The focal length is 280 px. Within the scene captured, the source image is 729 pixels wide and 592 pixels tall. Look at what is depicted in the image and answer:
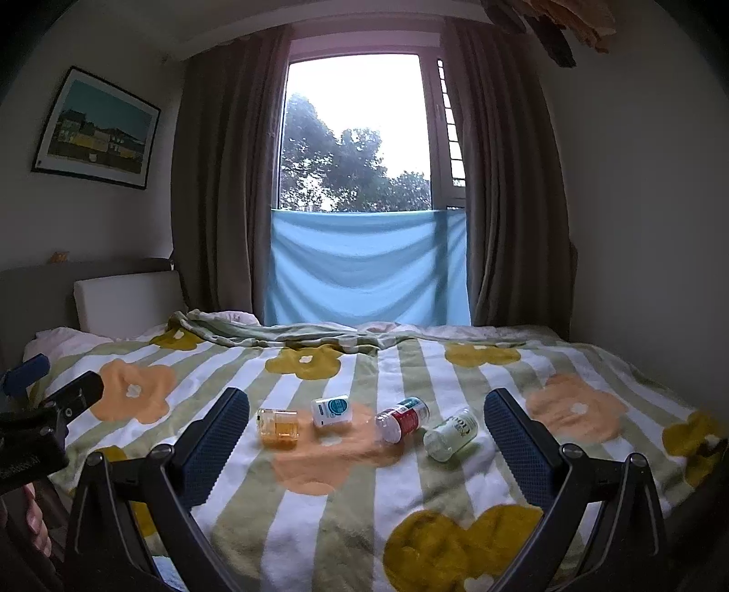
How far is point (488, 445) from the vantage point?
0.434 metres

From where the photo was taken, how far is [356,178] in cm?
137.1

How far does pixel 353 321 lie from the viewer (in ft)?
4.890

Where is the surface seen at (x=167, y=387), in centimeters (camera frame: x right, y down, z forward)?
(-53.6, 21.3, 60.3)

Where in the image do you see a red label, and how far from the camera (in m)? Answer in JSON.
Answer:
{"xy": [403, 418], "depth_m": 0.490}

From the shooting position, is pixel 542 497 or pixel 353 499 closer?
pixel 542 497

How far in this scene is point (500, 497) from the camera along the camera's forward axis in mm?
309

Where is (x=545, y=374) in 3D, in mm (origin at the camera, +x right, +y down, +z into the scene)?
(493, 175, 634)

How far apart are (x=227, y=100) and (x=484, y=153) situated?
1.421 m

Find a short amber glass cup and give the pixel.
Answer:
[278, 426]

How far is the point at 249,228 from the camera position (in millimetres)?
1300

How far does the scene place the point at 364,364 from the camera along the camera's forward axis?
2.810 ft

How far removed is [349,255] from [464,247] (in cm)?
60.6

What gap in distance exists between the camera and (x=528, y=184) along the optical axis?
100.6 centimetres

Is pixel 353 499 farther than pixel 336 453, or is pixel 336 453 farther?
pixel 336 453

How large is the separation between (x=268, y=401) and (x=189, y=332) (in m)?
0.590

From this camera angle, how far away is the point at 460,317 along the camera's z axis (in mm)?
1436

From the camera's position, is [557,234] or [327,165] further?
[327,165]

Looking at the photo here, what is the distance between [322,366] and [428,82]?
145.1 cm

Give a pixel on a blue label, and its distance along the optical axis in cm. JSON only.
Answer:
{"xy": [334, 408], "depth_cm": 54.6}
